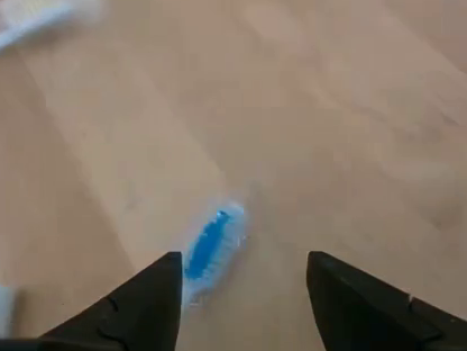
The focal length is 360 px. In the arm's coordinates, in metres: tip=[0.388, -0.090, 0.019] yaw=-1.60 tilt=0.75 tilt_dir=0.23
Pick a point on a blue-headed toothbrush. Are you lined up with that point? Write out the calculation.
Blue-headed toothbrush: at (208, 244)
Going straight down, the gripper lands at: (251, 274)
Gap right in the image ≈ -0.013 m
Gap up in the image ≈ 0.010 m
Image right, in the arm's axes = (cos(yaw), sin(yaw)) = (cos(-1.60), sin(-1.60)) = (-0.029, -1.000)
Image up, in the arm's axes = (-sin(yaw), cos(yaw)) = (1.000, -0.029)
Move = gap right × image right + gap up × image up = -0.013 × (-0.029, -1.000) + 0.010 × (1.000, -0.029) = (0.010, 0.013) m
Target = tip + move = (0.388, -0.090) + (0.010, 0.013) = (0.398, -0.077) m
Length of the move = √(0.010² + 0.013²) = 0.016 m
Lined up (within 0.02 m)? 0.016 < 0.02, so yes
